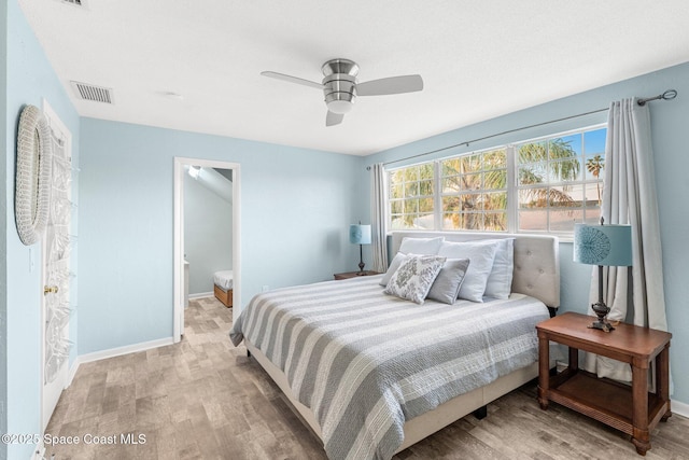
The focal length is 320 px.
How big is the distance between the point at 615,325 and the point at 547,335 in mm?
493

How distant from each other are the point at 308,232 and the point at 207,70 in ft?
8.79

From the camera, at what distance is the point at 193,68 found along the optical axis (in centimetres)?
223

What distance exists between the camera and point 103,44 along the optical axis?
6.36 feet

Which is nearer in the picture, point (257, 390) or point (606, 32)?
point (606, 32)

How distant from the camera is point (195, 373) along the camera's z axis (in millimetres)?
2879

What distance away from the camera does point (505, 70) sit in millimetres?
2281

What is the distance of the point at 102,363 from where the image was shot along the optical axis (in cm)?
313

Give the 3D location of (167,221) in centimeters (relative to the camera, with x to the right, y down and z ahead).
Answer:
(-199, -10, 361)

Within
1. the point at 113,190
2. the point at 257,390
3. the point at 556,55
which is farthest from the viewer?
the point at 113,190

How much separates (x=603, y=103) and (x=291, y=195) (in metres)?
3.44

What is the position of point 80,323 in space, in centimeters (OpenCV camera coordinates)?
(-260, 92, 315)

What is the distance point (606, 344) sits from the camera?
1.96 m

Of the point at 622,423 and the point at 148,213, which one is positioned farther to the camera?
the point at 148,213

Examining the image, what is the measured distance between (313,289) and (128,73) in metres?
2.25

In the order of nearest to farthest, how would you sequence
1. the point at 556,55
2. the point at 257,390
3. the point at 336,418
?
the point at 336,418
the point at 556,55
the point at 257,390

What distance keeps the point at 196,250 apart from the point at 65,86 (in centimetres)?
377

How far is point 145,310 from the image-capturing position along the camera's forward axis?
11.5ft

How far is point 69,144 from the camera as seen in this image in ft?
8.96

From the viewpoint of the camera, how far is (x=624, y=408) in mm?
2049

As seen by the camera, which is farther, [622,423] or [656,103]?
[656,103]

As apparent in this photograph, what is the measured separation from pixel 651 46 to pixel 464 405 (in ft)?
8.18

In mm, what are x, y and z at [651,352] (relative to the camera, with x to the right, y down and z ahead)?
(1758, 702, 1832)
